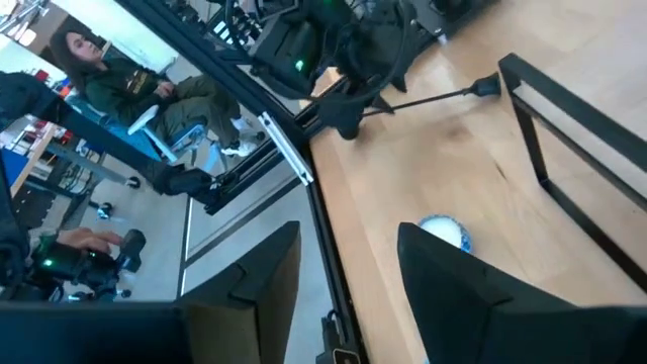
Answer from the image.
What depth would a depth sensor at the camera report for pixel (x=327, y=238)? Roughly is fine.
About 50 cm.
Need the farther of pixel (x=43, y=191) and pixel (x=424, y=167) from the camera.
That would be pixel (x=43, y=191).
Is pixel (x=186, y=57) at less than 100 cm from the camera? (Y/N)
Y
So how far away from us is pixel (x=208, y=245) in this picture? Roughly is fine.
About 227 cm from the camera.
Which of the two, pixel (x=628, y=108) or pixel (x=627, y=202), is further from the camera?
That would be pixel (x=627, y=202).
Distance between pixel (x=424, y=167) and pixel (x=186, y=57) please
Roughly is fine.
roughly 39 cm
